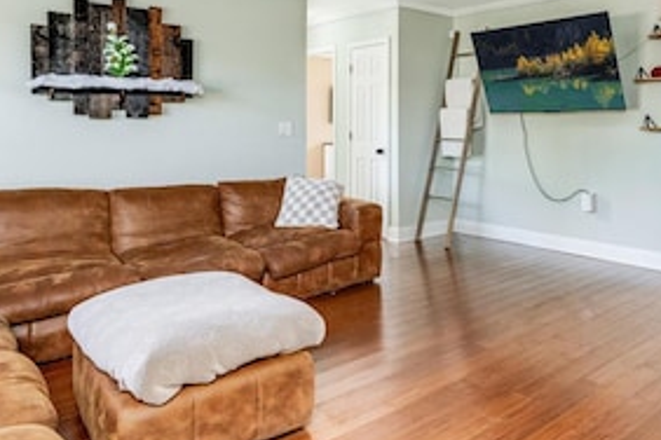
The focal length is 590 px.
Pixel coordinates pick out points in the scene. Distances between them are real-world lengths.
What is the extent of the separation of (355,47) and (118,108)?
9.41ft

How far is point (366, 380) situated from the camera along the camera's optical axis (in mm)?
3002

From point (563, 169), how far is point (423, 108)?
164cm

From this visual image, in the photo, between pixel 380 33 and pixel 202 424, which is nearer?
pixel 202 424

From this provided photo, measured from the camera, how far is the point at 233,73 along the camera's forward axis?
191 inches

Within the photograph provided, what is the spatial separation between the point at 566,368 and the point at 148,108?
3.29 meters

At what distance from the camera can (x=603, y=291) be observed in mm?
4115

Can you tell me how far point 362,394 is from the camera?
9.40 ft

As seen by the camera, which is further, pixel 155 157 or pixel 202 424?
pixel 155 157

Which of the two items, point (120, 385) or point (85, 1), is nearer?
point (120, 385)

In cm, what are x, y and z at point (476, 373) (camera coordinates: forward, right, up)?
(297, 75, -73)

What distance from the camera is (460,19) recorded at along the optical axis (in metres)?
6.10

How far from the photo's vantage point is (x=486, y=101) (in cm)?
591

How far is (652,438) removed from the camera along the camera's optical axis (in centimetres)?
228

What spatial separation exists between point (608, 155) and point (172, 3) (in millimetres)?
3835

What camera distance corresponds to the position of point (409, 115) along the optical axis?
19.7ft

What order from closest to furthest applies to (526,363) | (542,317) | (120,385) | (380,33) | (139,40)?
(120,385) → (526,363) → (542,317) → (139,40) → (380,33)

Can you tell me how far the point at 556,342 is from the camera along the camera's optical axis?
3.26 m

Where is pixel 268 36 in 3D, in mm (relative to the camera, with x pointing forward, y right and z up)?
(4930, -485, 1567)

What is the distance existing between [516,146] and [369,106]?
1656 millimetres

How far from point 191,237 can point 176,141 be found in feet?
2.72

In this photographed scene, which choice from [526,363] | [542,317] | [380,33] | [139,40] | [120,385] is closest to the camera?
[120,385]

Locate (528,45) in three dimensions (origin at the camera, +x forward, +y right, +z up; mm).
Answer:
(5073, 1864, 1631)
